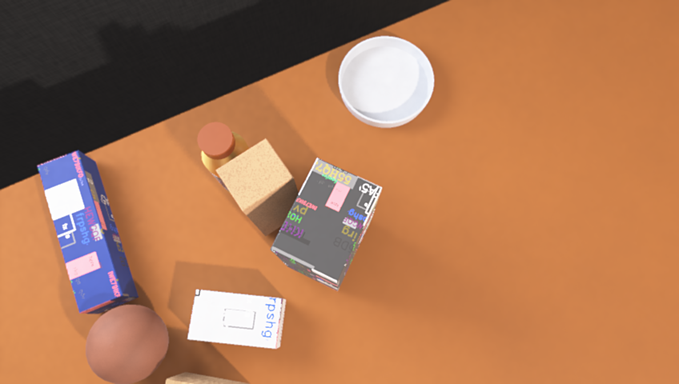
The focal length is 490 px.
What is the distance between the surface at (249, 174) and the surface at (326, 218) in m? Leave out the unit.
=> 0.075
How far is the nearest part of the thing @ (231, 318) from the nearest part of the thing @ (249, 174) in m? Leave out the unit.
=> 0.063
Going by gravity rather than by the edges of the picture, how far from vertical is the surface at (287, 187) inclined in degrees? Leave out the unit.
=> 1
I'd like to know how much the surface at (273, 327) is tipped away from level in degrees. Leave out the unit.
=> 1
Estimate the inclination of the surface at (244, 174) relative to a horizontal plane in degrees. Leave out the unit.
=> 0
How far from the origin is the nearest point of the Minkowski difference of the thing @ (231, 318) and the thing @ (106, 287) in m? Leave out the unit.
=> 0.067
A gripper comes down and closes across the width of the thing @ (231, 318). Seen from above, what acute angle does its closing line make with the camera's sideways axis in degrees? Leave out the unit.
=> 84
